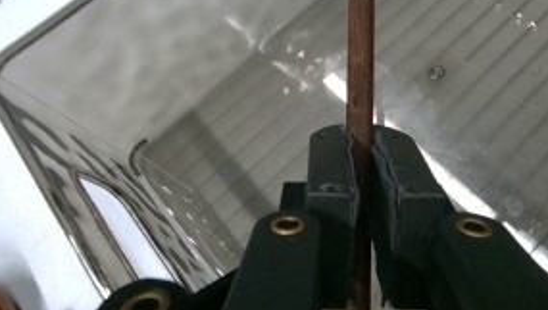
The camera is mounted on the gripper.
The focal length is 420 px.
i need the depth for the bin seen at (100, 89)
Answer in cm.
Around 17 cm

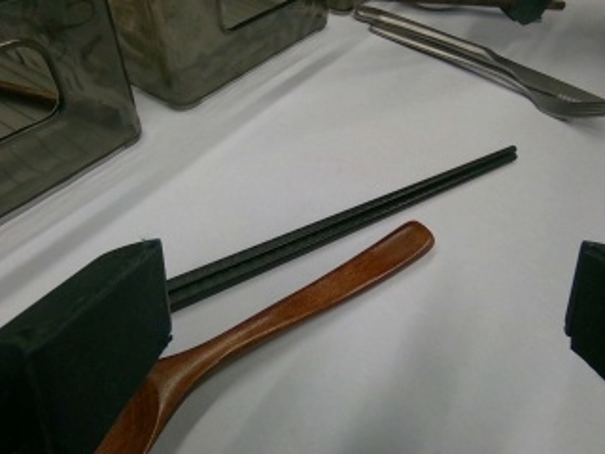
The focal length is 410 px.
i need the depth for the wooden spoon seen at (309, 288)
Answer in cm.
Around 16 cm

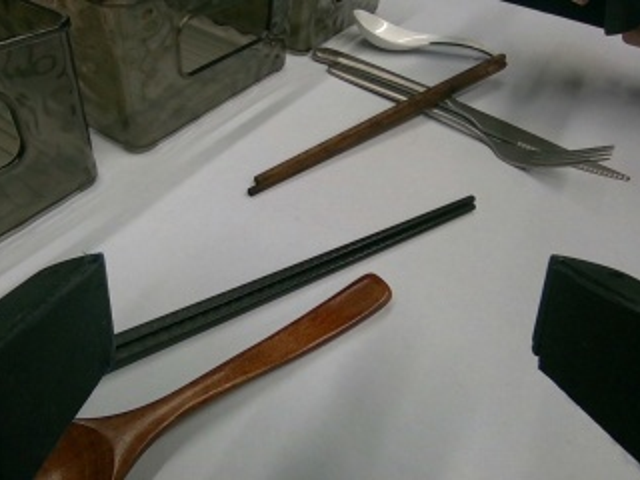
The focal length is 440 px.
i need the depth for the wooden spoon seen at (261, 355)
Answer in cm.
Around 16 cm

